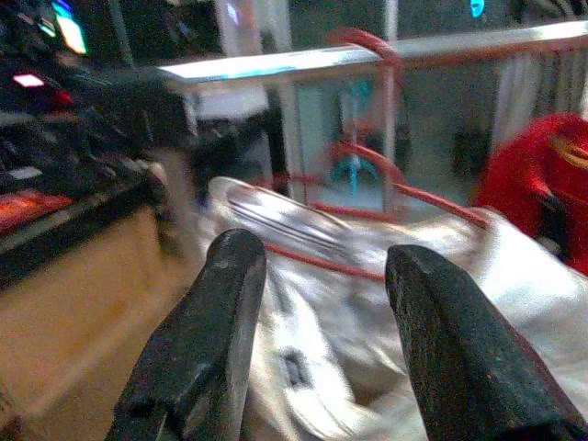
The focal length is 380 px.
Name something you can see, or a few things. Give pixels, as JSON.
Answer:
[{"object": "white garment", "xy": [294, 368]}]

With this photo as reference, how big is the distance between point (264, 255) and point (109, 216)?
845 millimetres

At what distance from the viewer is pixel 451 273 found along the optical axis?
7.8 centimetres

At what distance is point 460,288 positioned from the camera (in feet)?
0.240

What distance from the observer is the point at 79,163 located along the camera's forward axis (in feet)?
2.784

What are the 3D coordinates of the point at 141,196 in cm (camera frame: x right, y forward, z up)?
(-36.3, 87.3, 5.8)

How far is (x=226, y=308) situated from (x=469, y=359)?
41 millimetres

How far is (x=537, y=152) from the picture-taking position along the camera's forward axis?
388 mm

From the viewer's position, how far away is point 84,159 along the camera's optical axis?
858 millimetres

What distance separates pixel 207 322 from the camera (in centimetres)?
6.4

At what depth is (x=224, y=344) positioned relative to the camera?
60 millimetres

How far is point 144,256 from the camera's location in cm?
91.5

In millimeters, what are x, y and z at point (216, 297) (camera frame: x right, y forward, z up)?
(-15, 69, -14)

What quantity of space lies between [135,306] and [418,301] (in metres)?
0.946

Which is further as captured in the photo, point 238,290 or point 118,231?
point 118,231

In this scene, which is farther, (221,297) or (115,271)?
(115,271)
